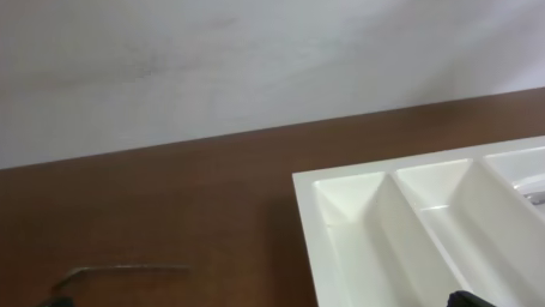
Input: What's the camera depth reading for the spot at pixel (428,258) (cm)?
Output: 29 cm
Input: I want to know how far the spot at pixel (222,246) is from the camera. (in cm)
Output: 38 cm
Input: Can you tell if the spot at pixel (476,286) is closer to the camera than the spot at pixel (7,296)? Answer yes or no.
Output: yes
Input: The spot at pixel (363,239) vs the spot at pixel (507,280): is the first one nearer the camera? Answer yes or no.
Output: no
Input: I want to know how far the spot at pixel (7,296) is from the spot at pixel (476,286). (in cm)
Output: 42 cm
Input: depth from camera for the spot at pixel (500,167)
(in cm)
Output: 37 cm
